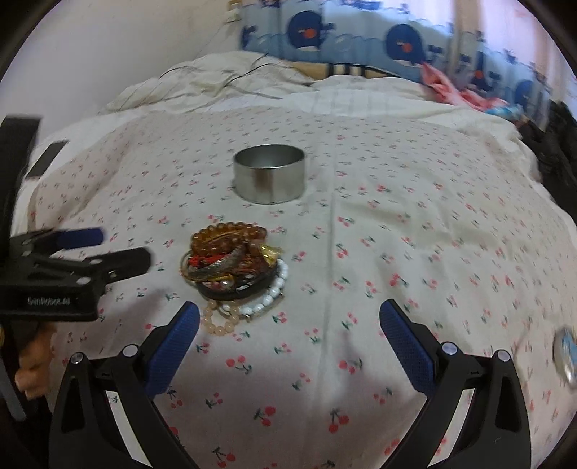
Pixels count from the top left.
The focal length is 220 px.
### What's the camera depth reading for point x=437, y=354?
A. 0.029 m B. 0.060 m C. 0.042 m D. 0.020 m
B

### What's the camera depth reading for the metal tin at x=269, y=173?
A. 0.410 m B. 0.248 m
B

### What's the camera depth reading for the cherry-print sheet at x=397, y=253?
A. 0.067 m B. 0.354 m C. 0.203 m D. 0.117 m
C

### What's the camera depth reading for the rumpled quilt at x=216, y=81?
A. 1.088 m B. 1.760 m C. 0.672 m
C

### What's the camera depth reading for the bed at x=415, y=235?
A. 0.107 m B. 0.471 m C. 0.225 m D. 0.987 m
C

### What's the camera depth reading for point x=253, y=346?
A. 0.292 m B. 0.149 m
B

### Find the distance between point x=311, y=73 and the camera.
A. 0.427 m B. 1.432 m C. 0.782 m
C

